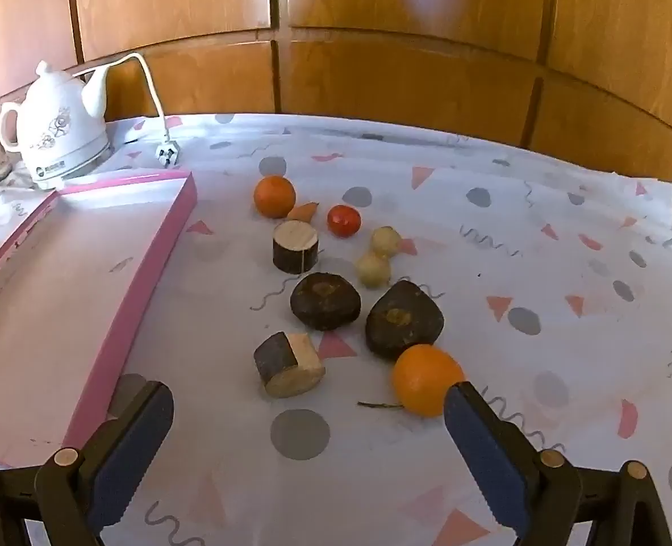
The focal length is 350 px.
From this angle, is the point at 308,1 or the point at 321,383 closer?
the point at 321,383

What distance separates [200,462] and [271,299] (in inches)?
4.87

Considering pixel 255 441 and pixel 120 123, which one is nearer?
pixel 255 441

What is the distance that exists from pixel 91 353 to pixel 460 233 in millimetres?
325

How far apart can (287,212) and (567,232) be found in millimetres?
315

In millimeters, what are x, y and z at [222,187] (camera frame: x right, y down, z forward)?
(-119, -92, 349)

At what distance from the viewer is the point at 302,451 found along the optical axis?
15.9cm

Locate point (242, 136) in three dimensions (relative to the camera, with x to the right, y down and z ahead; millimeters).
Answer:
(-133, -200, 471)

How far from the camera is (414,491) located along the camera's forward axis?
0.145 metres

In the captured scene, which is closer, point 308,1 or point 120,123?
point 308,1

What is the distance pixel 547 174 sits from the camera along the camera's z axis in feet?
1.435

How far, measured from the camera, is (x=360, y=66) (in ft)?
1.428

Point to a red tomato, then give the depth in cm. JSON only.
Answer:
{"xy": [343, 220], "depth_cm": 29.7}

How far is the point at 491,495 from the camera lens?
2.79 inches

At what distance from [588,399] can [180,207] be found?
36.0 cm

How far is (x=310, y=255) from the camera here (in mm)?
261

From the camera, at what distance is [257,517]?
129mm

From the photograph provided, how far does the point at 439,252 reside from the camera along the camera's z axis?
299 mm
